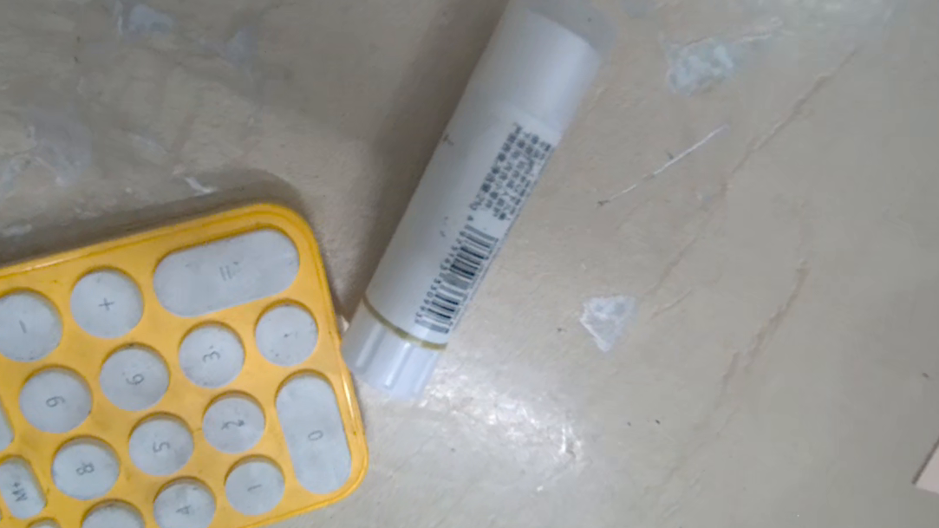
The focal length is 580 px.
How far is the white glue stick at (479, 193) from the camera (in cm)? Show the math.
Real size ≈ 2.4 cm
Opposite edges: (426, 166), (518, 213)
Size in the image = √((518 − 426)² + (213 − 166)²) = 103 px
Depth = focal length × real size ÷ size in the image = 580 × 2.4 ÷ 103 = 13.5 cm
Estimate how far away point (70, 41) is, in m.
0.134
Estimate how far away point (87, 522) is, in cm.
15.3
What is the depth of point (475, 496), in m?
0.185
